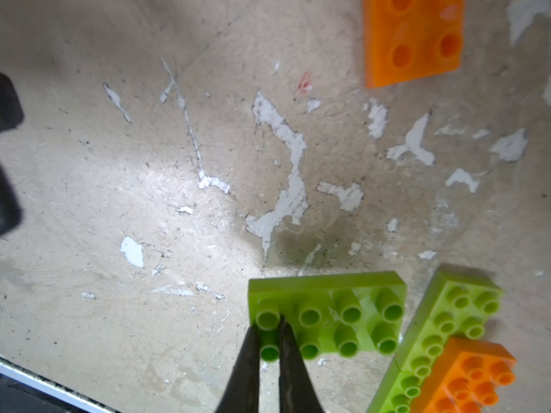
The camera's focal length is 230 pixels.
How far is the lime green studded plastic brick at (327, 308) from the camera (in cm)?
9.3
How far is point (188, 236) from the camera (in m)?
0.123
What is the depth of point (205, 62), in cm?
9.6
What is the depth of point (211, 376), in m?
0.160
